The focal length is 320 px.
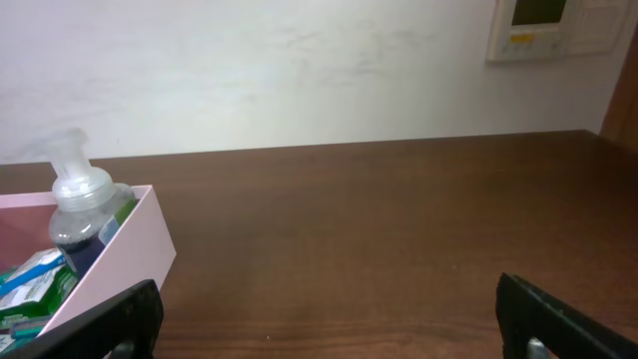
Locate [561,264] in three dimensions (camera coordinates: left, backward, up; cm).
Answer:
(-24.9, -32.4, -8.8)

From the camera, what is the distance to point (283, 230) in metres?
0.398

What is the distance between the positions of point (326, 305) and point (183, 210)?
25.6 centimetres

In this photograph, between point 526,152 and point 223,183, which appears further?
point 526,152

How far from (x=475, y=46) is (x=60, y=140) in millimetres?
590

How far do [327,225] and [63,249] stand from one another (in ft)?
0.860

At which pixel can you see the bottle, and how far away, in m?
[81,203], 0.259 m

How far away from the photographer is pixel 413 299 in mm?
297

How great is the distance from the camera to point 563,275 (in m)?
0.311

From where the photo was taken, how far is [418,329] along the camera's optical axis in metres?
0.271

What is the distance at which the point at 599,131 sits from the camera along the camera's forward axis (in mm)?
631

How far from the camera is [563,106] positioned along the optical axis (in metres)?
0.604

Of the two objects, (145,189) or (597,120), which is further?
(597,120)

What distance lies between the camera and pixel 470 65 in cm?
56.2

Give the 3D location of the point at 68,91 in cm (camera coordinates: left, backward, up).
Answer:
(43.8, -56.7, 15.4)

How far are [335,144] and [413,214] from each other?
10.16 inches

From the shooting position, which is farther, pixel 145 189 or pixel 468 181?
pixel 468 181

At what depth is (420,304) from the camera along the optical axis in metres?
0.293
